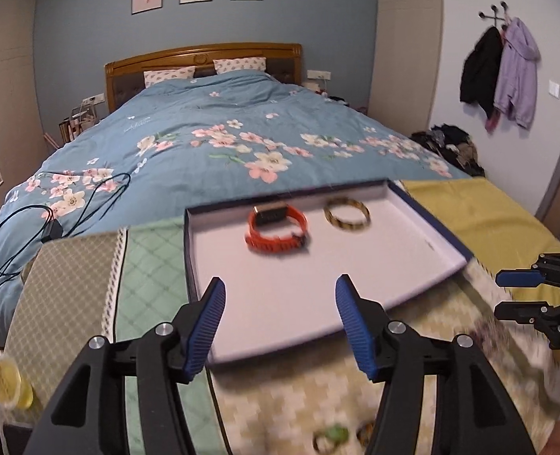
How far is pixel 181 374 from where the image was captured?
0.06 metres

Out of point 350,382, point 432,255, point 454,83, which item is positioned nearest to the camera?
point 350,382

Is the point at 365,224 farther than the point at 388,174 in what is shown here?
No

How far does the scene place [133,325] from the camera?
0.584 feet

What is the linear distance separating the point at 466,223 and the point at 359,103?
8.323 ft

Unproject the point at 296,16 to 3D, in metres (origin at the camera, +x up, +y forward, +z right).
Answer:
(1.947, 1.626, 0.154)

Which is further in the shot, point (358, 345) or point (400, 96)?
point (400, 96)

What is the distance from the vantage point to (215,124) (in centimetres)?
78.5

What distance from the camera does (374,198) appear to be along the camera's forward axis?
0.35m

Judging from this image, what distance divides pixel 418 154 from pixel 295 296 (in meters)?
0.84

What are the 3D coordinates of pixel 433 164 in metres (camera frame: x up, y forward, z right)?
(0.216, 0.723, 0.542)

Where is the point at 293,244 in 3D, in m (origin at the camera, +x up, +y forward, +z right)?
(-0.018, 0.257, 0.014)

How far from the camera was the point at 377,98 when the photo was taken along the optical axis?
2.21m

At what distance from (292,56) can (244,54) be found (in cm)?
44.1

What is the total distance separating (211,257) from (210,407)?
0.15m

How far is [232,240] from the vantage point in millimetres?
273

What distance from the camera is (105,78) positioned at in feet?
4.74

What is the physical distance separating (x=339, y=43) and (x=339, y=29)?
0.535ft

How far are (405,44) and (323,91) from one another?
1.00 meters

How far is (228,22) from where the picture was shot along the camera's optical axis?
154.1 centimetres

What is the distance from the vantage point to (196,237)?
274 mm

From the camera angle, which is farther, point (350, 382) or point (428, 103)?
point (428, 103)

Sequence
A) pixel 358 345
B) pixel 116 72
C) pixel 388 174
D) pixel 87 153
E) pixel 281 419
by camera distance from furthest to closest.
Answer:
pixel 116 72 > pixel 87 153 > pixel 388 174 > pixel 281 419 > pixel 358 345
